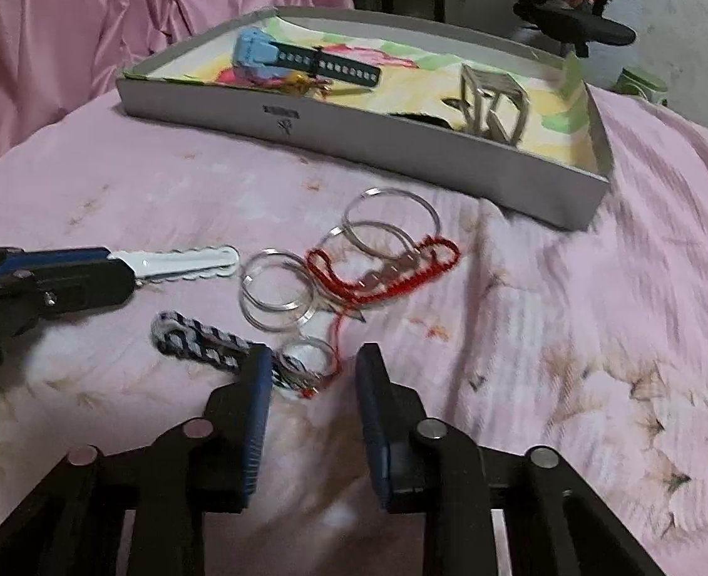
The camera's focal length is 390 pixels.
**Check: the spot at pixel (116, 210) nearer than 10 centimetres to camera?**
No.

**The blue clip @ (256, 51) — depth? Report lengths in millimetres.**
228 millimetres.

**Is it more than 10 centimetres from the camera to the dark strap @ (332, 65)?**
Yes.

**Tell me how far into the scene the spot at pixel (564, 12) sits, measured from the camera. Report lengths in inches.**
42.7 inches.

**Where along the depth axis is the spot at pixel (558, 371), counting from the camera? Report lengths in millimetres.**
112 millimetres.

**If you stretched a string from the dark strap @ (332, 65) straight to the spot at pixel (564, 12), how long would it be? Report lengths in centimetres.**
154.9 centimetres.

